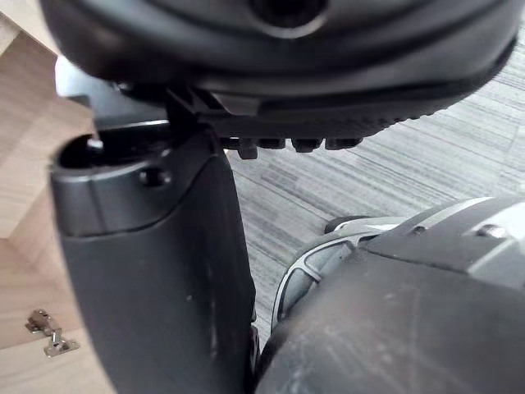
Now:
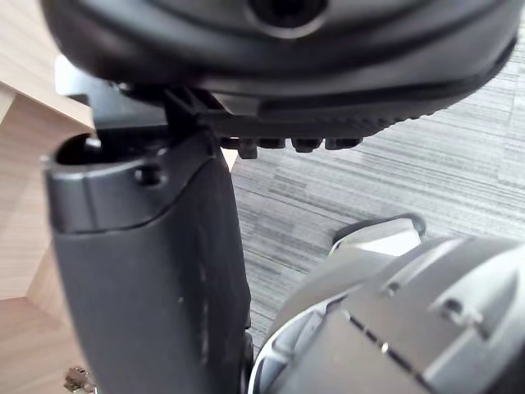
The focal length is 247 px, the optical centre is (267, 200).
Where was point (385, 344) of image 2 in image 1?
moved
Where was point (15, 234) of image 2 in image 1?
[7, 176]
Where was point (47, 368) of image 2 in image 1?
[13, 306]
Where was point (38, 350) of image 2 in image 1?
[8, 289]
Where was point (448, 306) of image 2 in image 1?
moved
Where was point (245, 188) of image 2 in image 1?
[238, 171]
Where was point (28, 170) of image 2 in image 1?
[26, 114]
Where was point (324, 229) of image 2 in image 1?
[306, 223]
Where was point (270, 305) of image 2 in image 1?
hidden
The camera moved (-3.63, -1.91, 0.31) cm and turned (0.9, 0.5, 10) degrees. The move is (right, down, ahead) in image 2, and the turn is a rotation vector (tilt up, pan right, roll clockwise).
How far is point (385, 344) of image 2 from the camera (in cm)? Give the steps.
Same point in image 1: it moved, so can't triangulate
Estimated depth ≈ 7.1 cm
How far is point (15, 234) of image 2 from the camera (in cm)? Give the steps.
Same point in image 1: (7, 176)
Lens distortion: too large to triangulate
Estimated depth ≈ 57.1 cm
